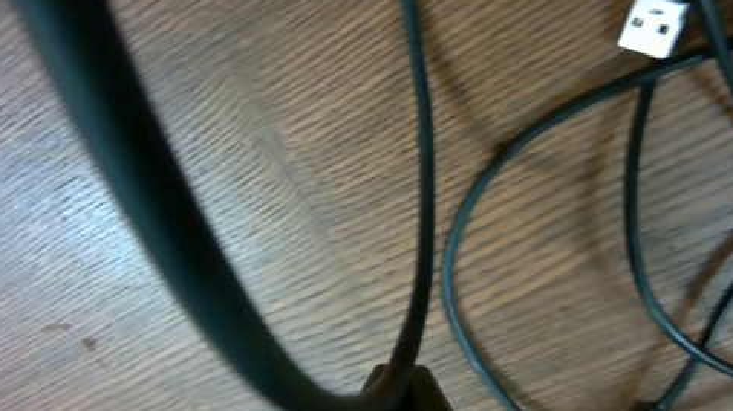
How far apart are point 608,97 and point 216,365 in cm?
14.8

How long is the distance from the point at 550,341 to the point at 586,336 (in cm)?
1.1

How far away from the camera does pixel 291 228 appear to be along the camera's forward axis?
154 millimetres

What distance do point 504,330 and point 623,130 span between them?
6.8 cm

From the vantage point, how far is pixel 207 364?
6.81 inches

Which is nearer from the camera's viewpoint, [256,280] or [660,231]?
[660,231]

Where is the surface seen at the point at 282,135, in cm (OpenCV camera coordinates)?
(-2.4, -2.0, 14.7)

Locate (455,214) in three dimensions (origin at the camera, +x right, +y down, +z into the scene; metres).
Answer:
(0.026, 0.003, 0.143)

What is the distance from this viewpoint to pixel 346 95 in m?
0.140

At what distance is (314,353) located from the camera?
0.537 ft

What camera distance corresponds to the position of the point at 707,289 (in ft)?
0.438

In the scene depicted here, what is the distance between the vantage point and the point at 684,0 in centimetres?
11.2

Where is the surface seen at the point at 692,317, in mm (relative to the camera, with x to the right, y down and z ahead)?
(95, 32, 136)

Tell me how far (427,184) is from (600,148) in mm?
48

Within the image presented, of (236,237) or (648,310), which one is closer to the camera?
(648,310)

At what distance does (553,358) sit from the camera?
0.148m

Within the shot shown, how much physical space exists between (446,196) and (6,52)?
0.458 ft

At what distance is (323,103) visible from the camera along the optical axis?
142mm

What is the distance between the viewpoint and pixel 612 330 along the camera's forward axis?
14.2 centimetres

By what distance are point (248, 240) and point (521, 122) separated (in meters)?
0.089

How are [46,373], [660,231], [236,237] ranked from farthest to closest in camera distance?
[46,373] → [236,237] → [660,231]

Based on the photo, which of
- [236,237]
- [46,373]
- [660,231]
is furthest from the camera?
[46,373]
